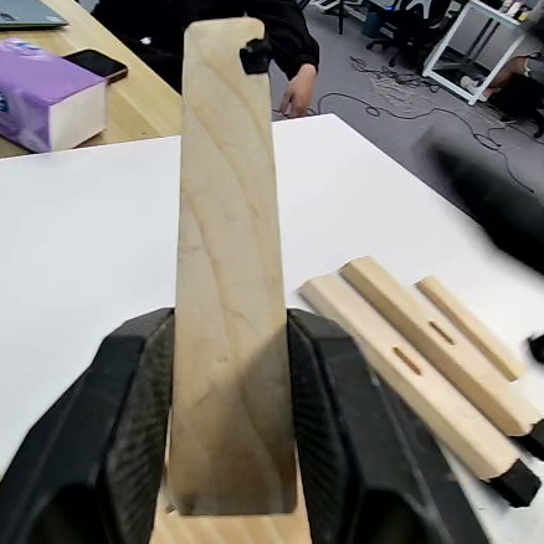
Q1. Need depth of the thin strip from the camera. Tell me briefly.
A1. Approximately 40.0 cm.

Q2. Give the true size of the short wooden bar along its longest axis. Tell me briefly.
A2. I'd guess 13.9 cm.

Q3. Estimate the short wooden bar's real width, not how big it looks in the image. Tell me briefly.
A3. Best guess: 2.6 cm.

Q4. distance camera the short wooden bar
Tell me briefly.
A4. About 9.6 cm.

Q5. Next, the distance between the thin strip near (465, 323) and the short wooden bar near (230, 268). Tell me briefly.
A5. The distance is about 40.0 cm.

